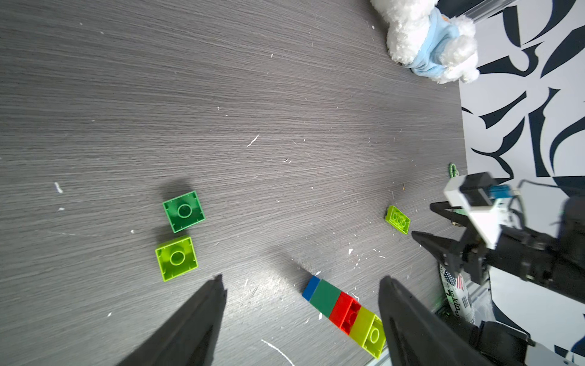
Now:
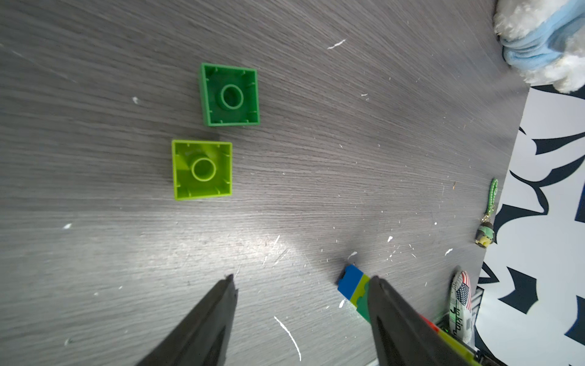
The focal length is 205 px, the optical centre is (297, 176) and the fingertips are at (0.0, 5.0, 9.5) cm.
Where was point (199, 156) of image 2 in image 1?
[173, 251]
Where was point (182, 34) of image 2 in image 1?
[150, 185]
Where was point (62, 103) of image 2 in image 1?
[96, 249]
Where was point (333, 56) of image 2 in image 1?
[252, 149]
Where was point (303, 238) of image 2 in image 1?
[268, 274]
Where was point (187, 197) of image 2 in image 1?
[171, 277]
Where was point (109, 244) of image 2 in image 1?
[134, 318]
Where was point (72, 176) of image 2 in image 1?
[107, 286]
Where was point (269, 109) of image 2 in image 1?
[215, 201]
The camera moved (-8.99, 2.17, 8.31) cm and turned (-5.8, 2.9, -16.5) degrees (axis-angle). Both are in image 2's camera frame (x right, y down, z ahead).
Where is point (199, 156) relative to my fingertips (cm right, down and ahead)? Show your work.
In image 1: (173, 251)
Lens distortion: small
Without the rotation = (173, 251) rotated by (5.8, -2.9, 16.5) degrees = (148, 191)
Disparity in x = 148 - 199 = -51 px
Pixels from centre = 148 - 297 = -149 px
Depth = (focal length · move right - pixels from centre · move ahead) / disparity = (205 · (-8.99) - (-149) · 8.31) / (-51) = (-1842.95 - (-1238.19)) / (-51) = -604.76 / (-51) = 11.9 cm
Right of the camera = (x - centre x) · depth / focal length = (199 - 297) · 11.9 / 205 = -5.7 cm
Down from the camera = (y - centre y) · depth / focal length = (156 - 176) · 11.9 / 205 = -1.2 cm
Offset = (right, down, depth) - fingertips = (-5.7, -1.2, 11.9) - (0.0, 5.0, 9.5) = (-5.7, -6.2, 2.4) cm
Between the fingers? no
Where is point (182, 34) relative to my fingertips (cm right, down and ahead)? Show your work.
In image 1: (150, 185)
Lens distortion: small, but non-square pixels can throw off triangulation
Depth ≈ 12.2 cm
Right of the camera ≈ -6.9 cm
Down from the camera ≈ -7.9 cm
Offset = (right, down, depth) - fingertips = (-6.9, -7.9, 12.2) - (0.0, 5.0, 9.5) = (-6.9, -12.9, 2.7) cm
Between the fingers? no
